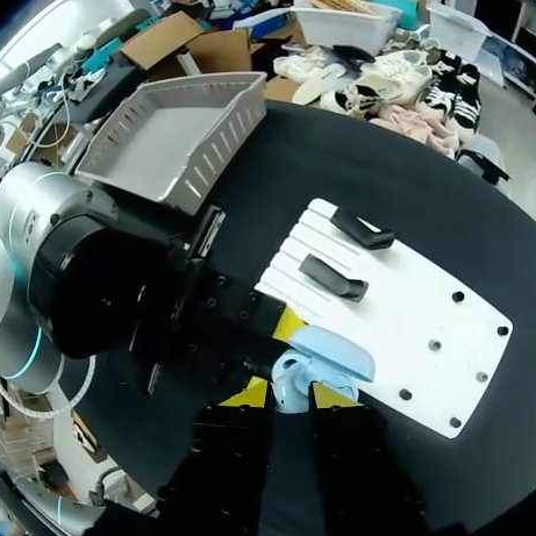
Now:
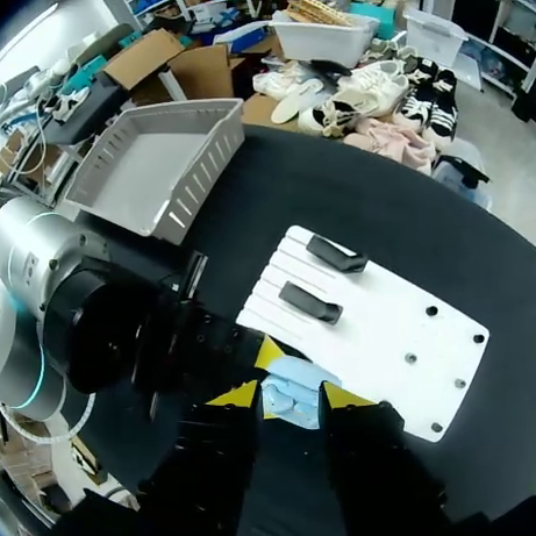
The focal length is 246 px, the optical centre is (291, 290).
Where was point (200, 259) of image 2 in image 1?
[217, 216]
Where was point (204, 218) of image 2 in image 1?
[221, 189]
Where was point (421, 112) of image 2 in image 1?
[444, 102]
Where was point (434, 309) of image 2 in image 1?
[460, 295]
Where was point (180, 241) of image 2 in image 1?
[195, 211]
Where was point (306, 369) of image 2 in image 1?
[334, 341]
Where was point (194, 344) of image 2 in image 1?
[204, 310]
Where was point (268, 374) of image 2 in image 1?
[288, 348]
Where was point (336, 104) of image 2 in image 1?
[359, 88]
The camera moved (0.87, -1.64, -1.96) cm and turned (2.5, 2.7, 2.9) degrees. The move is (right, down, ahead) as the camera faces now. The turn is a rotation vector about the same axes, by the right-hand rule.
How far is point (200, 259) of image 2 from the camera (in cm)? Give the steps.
In image 1: (217, 216)
Lens distortion: too large to triangulate
Depth by eye ≈ 15.9 cm
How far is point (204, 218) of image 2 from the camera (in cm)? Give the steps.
In image 1: (221, 189)
Lens distortion: too large to triangulate
Depth by eye ≈ 33.2 cm
